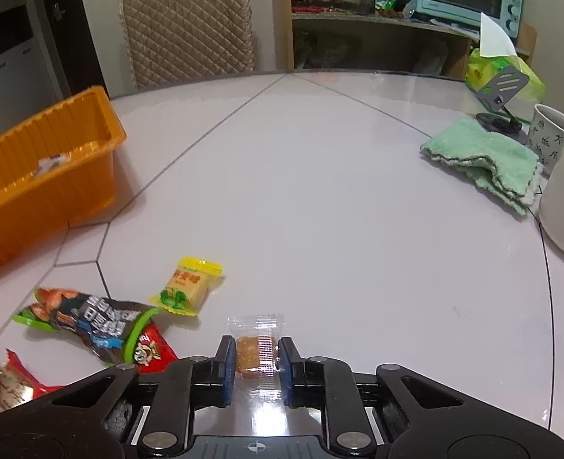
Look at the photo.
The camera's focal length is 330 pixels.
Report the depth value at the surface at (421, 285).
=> 20.5 centimeters.
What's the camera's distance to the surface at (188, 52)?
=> 95.9 centimeters.
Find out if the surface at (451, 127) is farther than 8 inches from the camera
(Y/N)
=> Y.
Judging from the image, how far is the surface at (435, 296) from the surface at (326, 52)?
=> 123.6 centimeters.
